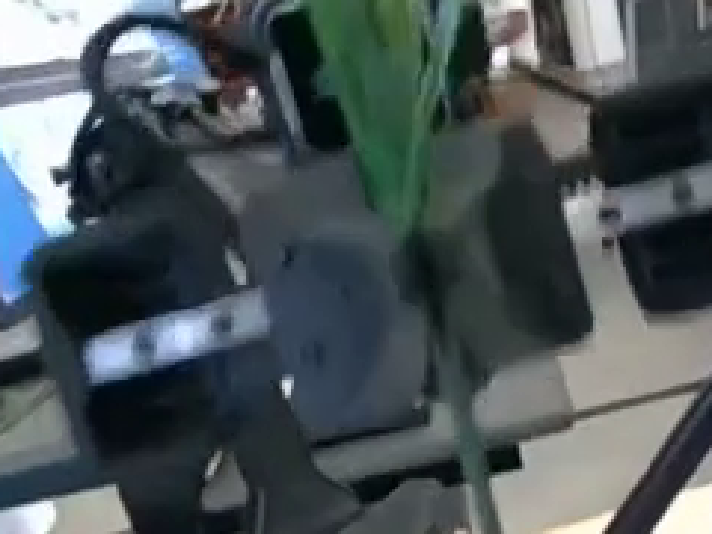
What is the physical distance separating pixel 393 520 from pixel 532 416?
2.625ft

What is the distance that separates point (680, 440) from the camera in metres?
0.581

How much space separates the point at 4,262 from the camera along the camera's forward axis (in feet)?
2.942

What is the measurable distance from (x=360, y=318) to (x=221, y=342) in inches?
1.68

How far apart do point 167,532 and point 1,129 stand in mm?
407

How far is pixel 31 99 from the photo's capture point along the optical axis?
1036 millimetres

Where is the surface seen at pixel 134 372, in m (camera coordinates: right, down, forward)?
(-0.052, 0.026, 0.242)

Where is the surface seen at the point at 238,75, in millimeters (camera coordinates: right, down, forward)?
(-34, -58, 314)

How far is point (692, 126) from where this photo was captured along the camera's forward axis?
0.797 ft

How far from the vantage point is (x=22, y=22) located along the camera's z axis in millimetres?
1075

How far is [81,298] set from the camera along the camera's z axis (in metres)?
0.245

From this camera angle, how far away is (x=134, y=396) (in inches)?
9.74

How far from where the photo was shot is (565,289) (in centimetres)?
22.4

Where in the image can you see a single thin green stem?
(488, 523)
